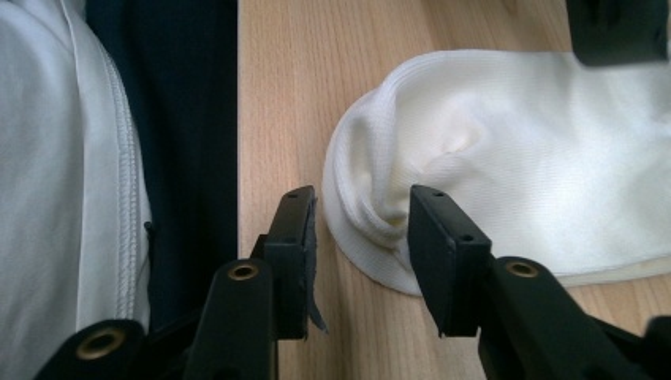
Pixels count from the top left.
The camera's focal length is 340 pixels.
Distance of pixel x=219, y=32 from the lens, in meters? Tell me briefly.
0.178 m, roughly.
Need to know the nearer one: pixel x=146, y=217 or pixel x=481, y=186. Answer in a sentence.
I'd say pixel x=481, y=186.
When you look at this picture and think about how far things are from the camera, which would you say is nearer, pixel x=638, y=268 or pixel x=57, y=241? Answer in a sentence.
Pixel x=638, y=268 is closer to the camera.
